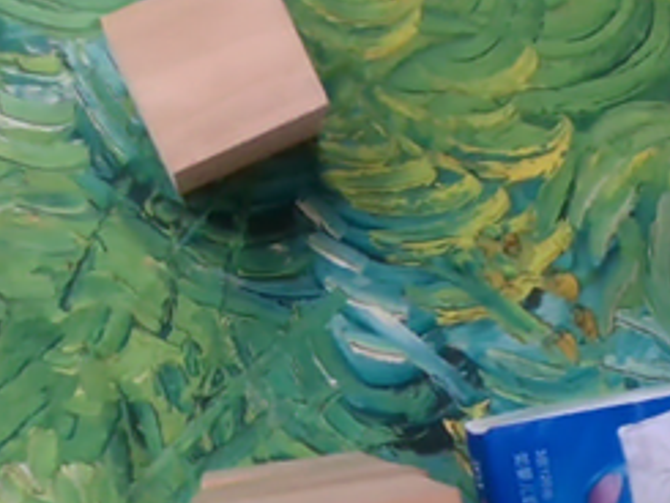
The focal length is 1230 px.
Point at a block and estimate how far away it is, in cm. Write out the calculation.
Pixel: (203, 42)
Endpoints: (136, 109), (299, 36)
Apparent size = √((299 − 136)² + (109 − 36)²) = 179 px
Physical size ≈ 6.2 cm
Distance from the camera = focal length × physical size / apparent size = 1230 × 6.2 / 179 = 42.6 cm
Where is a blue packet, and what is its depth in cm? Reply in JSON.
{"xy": [545, 452], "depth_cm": 44.2}
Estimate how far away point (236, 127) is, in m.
0.426
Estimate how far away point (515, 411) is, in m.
0.486
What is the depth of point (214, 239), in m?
0.479
